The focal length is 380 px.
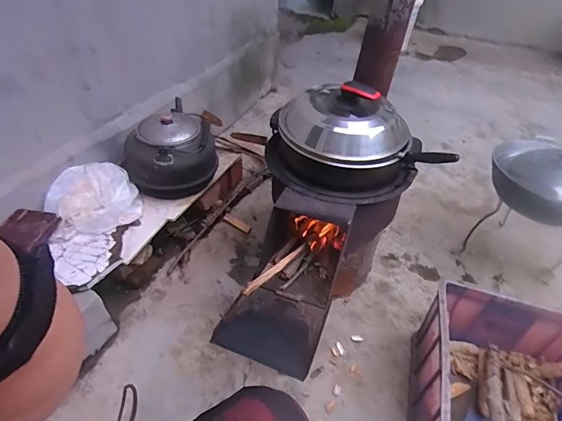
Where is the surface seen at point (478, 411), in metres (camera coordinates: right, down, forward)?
(0.454, 0.462, 0.863)

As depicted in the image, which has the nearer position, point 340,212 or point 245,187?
point 340,212

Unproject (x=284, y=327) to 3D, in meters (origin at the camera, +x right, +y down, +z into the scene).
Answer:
(0.006, 0.225, 0.724)

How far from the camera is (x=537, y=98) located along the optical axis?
2.165 meters

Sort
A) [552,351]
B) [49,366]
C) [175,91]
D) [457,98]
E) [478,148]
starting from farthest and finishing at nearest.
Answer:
[457,98] > [478,148] > [175,91] > [552,351] > [49,366]

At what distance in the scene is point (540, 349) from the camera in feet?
2.959

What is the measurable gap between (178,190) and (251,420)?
2.651 feet

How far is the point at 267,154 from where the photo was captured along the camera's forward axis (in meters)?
1.002

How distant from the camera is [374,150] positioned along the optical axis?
35.05 inches

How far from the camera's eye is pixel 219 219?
4.224ft

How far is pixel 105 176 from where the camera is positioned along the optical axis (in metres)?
1.060

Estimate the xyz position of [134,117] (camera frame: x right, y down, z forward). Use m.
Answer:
(-0.492, -0.312, 1.263)

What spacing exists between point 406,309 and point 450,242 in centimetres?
31.8

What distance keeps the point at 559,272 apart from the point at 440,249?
0.350 metres

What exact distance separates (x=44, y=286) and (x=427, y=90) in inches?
93.17

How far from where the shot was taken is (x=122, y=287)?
1043 mm

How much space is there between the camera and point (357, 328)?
3.358 ft

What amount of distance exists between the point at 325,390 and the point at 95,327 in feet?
1.860

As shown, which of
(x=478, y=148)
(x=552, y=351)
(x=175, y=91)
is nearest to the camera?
(x=552, y=351)

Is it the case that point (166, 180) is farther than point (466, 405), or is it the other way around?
point (166, 180)

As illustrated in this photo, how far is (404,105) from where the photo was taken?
6.574 feet

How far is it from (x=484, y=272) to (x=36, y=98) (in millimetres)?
1395

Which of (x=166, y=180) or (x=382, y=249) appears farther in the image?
(x=382, y=249)
